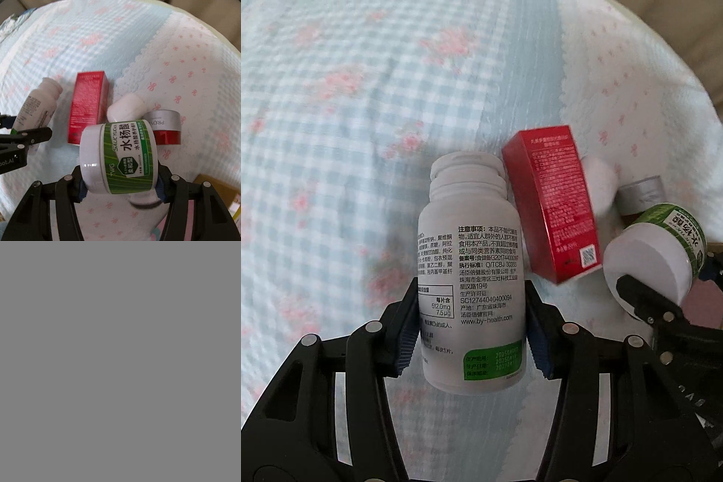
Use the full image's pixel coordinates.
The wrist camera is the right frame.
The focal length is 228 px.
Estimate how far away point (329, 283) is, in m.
0.15
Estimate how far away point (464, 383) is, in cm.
8.3
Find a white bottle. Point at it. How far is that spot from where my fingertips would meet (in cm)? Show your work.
Where the fingertips would meet: pixel (471, 291), depth ~ 13.1 cm
White bottle: pixel (469, 267), depth ~ 9.1 cm
Ahead = object depth - fingertip depth = 9.1 - 13.1 = -4.0 cm
Right of the fingertips ~ 0.0 cm
Down from the fingertips ~ -2.1 cm
Straight-line distance = sqrt(ahead**2 + right**2 + down**2) = sqrt((-4.0)**2 + 0.0**2 + (-2.1)**2) = 4.5 cm
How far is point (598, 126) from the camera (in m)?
0.21
